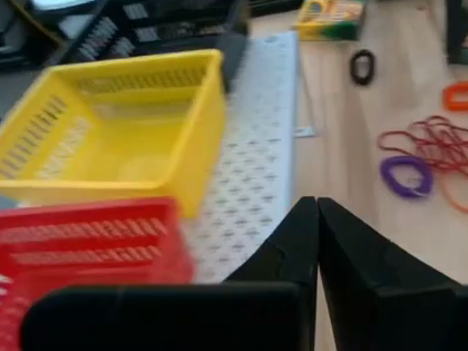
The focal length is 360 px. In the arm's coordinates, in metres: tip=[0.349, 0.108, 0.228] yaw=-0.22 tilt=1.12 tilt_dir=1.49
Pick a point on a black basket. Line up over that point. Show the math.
Black basket: at (191, 17)
Spot straight below the gripper: below the image
Offset right in the image ~ -0.115 m
Offset up in the image ~ 0.267 m
Image right, in the arm's axes = (cos(yaw), sin(yaw)) = (cos(-0.22), sin(-0.22)) = (0.976, -0.218)
Image up, in the arm's axes = (-sin(yaw), cos(yaw)) = (0.218, 0.976)
Move = offset right * image right + offset up * image up = -0.115 * (0.976, -0.218) + 0.267 * (0.218, 0.976) = (-0.054, 0.286) m
Goal = tip + move = (0.349, 0.108) + (-0.054, 0.286) = (0.295, 0.394) m
Distance to move = sqrt((-0.054)**2 + 0.286**2) = 0.291 m
Lined up before moving (within 0.02 m)? 0.291 >= 0.02, so no
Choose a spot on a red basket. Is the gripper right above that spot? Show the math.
Red basket: at (6, 255)
Spot straight below the gripper: below the image
Offset right in the image ~ -0.208 m
Offset up in the image ~ 0.045 m
Image right, in the arm's axes = (cos(yaw), sin(yaw)) = (cos(-0.22), sin(-0.22)) = (0.976, -0.218)
Image up, in the arm's axes = (-sin(yaw), cos(yaw)) = (0.218, 0.976)
Move = offset right * image right + offset up * image up = -0.208 * (0.976, -0.218) + 0.045 * (0.218, 0.976) = (-0.193, 0.089) m
Goal = tip + move = (0.349, 0.108) + (-0.193, 0.089) = (0.156, 0.197) m
Distance to move = sqrt((-0.193)**2 + 0.089**2) = 0.213 m
Lined up (within 0.02 m)? 0.213 >= 0.02, so no
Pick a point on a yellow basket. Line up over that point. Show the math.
Yellow basket: at (109, 133)
Spot straight below the gripper: below the image
Offset right in the image ~ -0.191 m
Offset up in the image ~ 0.166 m
Image right, in the arm's axes = (cos(yaw), sin(yaw)) = (cos(-0.22), sin(-0.22)) = (0.976, -0.218)
Image up, in the arm's axes = (-sin(yaw), cos(yaw)) = (0.218, 0.976)
Move = offset right * image right + offset up * image up = -0.191 * (0.976, -0.218) + 0.166 * (0.218, 0.976) = (-0.150, 0.204) m
Goal = tip + move = (0.349, 0.108) + (-0.150, 0.204) = (0.199, 0.312) m
Distance to move = sqrt((-0.150)**2 + 0.204**2) = 0.253 m
Lined up before moving (within 0.02 m)? 0.253 >= 0.02, so no
